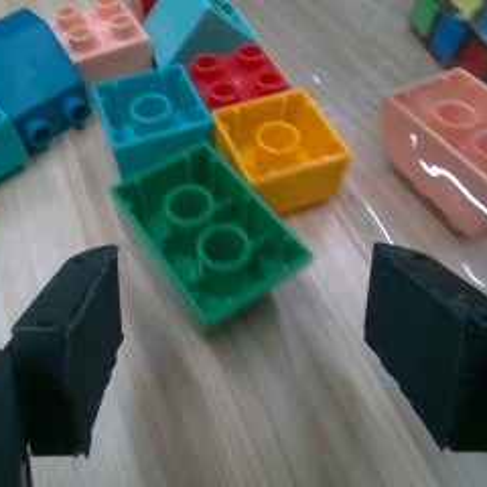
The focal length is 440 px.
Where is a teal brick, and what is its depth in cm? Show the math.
Position in the image: (151, 116)
Opposite edges: (106, 132), (199, 99)
Apparent span = √((199 - 106)² + (132 - 99)²) = 99 px
Actual span ≈ 3.1 cm
Depth = focal length × actual span / apparent span = 440 × 3.1 / 99 = 13.8 cm
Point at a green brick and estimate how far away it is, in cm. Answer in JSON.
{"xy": [212, 234], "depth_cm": 11.1}
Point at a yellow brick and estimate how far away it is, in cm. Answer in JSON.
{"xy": [279, 147], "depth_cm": 13.9}
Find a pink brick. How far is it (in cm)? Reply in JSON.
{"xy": [477, 153], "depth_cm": 12.4}
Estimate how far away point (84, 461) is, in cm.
10.5
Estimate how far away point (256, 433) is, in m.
0.108
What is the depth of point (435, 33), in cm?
18.0
